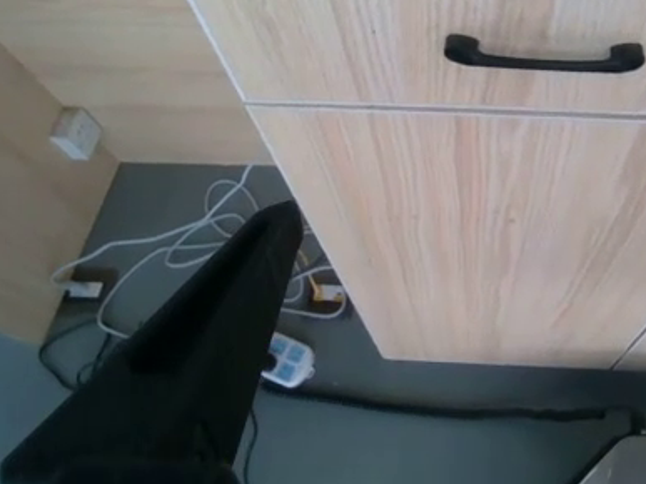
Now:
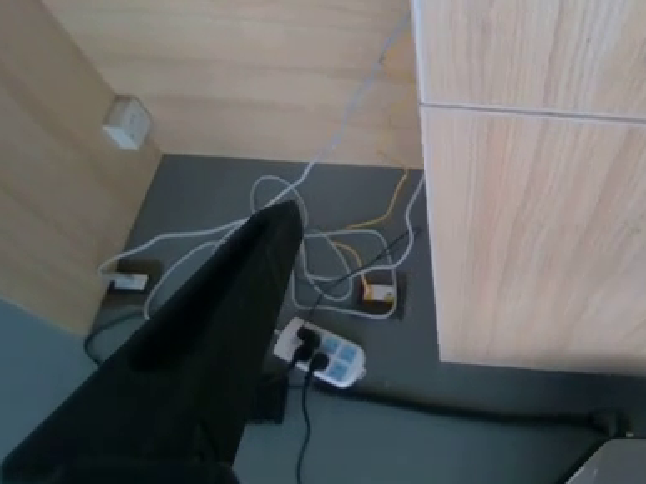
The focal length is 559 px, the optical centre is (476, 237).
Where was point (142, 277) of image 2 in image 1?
[97, 285]
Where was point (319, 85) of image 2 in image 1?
hidden
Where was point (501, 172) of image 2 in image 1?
[352, 167]
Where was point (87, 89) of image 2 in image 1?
[31, 102]
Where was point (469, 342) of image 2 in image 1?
[403, 339]
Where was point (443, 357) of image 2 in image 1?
[385, 355]
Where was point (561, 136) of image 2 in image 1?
[392, 128]
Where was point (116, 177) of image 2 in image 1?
[67, 188]
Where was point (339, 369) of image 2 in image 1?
[287, 369]
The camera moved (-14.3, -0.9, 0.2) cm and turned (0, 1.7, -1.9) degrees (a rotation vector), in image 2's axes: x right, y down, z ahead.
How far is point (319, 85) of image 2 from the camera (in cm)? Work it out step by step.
Match in image 1: hidden, so can't triangulate
Depth ~ 102.2 cm
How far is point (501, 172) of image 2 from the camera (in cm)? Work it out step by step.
Match in image 1: (352, 167)
Lens distortion: small
Without the rotation = (352, 167) rotated by (0, -1.7, 1.9) degrees = (337, 162)
Shift in x = 337 - 501 = -164 px
Pixels from centre = 337 - 476 = -139 px
Depth = (focal length * move right - pixels from centre * move ahead) / shift = (559 * (-14.3) - (-139) * 0.2) / (-164) = (-7993.7 - (-27.8)) / (-164) = -7965.9 / (-164) = 48.6 cm
